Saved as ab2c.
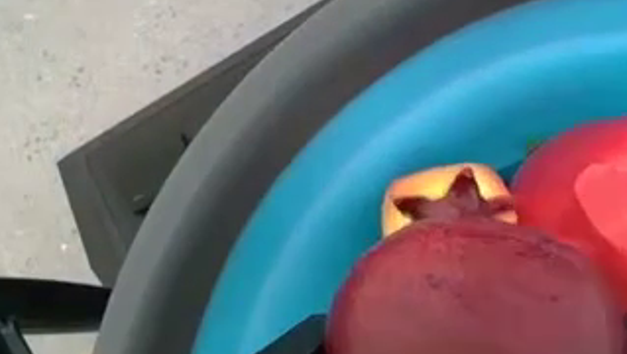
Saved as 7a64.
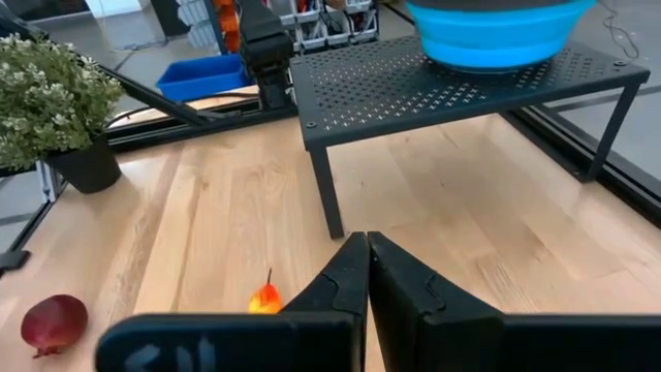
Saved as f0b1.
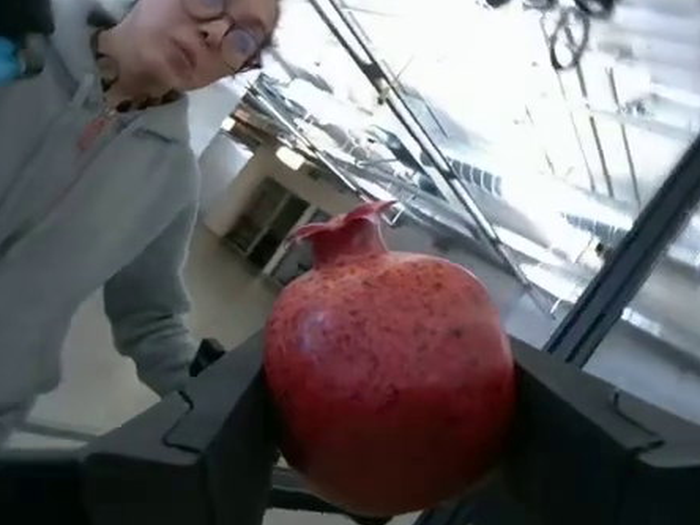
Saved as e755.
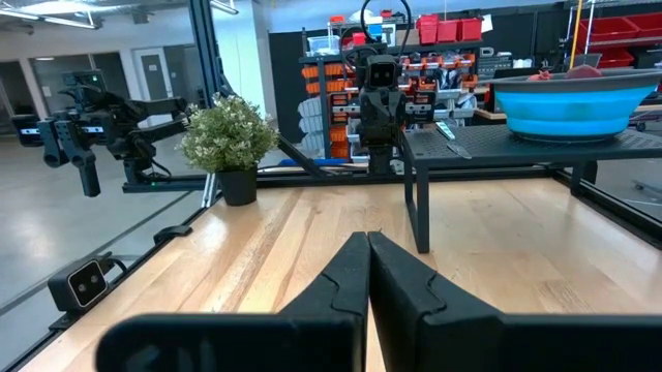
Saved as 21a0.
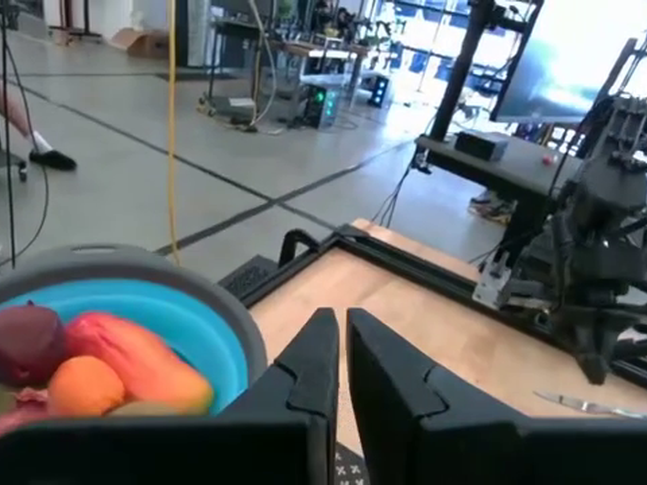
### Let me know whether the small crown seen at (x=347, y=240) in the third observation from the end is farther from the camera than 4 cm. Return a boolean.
true

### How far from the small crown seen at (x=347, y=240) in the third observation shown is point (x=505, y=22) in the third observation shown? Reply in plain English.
Point (x=505, y=22) in the third observation shown and the small crown seen at (x=347, y=240) in the third observation shown sit about 295.5 cm from each other.

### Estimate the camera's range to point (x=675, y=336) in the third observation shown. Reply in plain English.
The distance from the camera to point (x=675, y=336) in the third observation shown comes out to 375.4 cm.

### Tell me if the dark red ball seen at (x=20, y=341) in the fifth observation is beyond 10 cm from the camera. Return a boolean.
true

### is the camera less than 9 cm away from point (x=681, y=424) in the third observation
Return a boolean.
true

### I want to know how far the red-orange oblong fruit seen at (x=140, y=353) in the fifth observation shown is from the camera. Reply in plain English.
The distance between the lens and the red-orange oblong fruit seen at (x=140, y=353) in the fifth observation shown is 28.0 cm.

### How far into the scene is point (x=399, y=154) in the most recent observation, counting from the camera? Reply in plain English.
The distance from the camera to point (x=399, y=154) in the most recent observation comes out to 507.8 cm.

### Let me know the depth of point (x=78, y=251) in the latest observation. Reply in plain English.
Point (x=78, y=251) in the latest observation has a depth from the camera of 32.6 cm.

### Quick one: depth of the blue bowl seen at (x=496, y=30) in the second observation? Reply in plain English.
The distance between the lens and the blue bowl seen at (x=496, y=30) in the second observation is 28.6 cm.

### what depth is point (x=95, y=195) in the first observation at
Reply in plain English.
Seen from the camera, point (x=95, y=195) in the first observation lies at a depth of 76.8 cm.

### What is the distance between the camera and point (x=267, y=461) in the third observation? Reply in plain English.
Judging by eye, point (x=267, y=461) in the third observation is 8.7 cm from the camera.

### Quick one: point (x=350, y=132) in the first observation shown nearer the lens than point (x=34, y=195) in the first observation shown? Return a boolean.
true

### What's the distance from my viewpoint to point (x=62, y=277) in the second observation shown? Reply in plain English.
Along the camera's viewing axis, point (x=62, y=277) in the second observation shown is 38.5 cm out.

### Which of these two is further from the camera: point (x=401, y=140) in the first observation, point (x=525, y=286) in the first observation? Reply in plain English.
Out of point (x=401, y=140) in the first observation and point (x=525, y=286) in the first observation, the one further from the camera is point (x=401, y=140) in the first observation.

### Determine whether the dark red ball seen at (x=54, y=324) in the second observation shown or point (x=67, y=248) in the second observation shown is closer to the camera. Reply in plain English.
Comparing how far the dark red ball seen at (x=54, y=324) in the second observation shown and point (x=67, y=248) in the second observation shown are from the camera, the nearer is the dark red ball seen at (x=54, y=324) in the second observation shown.

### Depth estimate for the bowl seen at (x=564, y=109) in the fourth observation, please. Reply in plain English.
Judging by eye, the bowl seen at (x=564, y=109) in the fourth observation is 40.7 cm from the camera.

